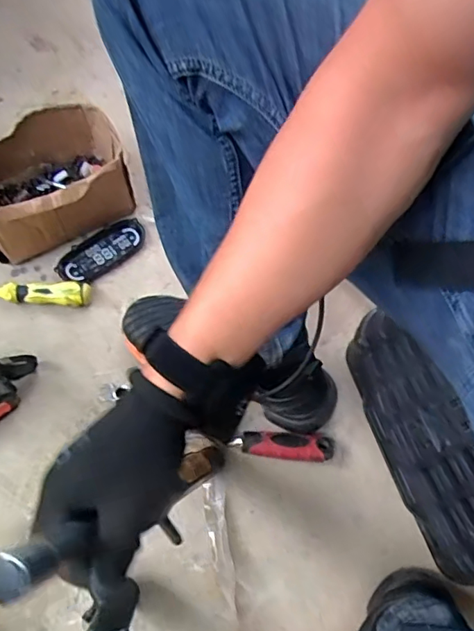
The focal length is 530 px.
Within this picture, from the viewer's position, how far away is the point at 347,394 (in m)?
0.64

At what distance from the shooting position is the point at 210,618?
0.53 meters

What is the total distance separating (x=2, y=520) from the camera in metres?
0.57

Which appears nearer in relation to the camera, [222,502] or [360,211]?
[360,211]

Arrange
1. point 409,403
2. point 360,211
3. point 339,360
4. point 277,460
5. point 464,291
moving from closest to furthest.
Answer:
1. point 360,211
2. point 464,291
3. point 409,403
4. point 277,460
5. point 339,360

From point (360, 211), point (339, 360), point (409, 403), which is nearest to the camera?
point (360, 211)

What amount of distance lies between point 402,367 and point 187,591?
1.076 ft

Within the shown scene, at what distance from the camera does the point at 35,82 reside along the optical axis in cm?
85.9

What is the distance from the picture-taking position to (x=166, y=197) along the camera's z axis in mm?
494

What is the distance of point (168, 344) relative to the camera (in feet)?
1.07

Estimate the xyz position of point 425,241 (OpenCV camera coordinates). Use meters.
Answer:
(0.130, -0.050, 0.369)

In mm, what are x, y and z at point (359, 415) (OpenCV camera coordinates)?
(148, 122, 633)

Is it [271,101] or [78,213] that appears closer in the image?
[271,101]

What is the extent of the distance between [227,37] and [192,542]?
0.48 metres

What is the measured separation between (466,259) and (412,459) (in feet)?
0.91

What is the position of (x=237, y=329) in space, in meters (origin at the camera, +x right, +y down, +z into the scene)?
(0.000, 0.009, 0.317)

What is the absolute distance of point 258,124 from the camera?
1.216ft

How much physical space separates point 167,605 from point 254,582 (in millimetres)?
95

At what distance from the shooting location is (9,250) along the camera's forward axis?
2.272ft

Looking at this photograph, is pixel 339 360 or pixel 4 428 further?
pixel 339 360

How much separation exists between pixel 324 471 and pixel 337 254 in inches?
14.19

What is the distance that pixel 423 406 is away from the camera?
525mm

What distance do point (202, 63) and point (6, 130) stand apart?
57.0cm
